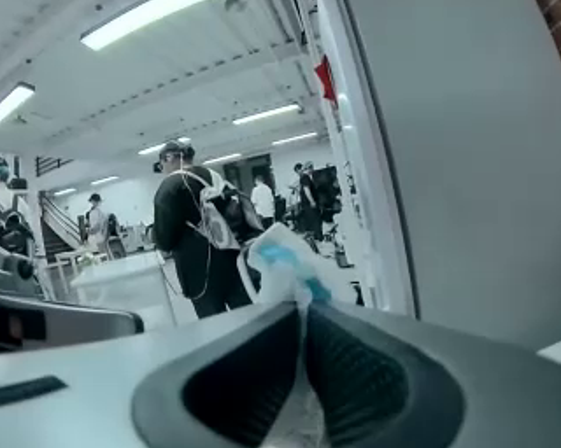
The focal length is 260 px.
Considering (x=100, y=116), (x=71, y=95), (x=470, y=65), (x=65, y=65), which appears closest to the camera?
(x=470, y=65)

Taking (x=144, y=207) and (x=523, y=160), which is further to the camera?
(x=144, y=207)

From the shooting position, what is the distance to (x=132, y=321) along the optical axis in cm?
16.7

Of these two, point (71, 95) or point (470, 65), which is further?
point (71, 95)

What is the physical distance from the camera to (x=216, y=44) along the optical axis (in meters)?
2.50

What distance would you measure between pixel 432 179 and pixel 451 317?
0.29m

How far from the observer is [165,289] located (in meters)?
1.71

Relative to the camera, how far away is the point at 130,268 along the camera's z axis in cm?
165.5

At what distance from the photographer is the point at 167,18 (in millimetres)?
1897

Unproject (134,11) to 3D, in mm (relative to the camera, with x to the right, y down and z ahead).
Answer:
(-1037, -1385, 1331)

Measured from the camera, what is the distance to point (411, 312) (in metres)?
0.51

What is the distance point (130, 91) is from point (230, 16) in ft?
6.17

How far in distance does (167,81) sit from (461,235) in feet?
12.19

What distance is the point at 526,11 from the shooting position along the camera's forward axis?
33.5 cm

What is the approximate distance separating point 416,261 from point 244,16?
8.927 feet

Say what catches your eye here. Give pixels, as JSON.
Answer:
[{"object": "wad", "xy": [274, 259]}]

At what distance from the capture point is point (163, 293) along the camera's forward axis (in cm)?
170.5

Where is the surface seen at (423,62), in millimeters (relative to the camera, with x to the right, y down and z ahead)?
(286, -316, 421)
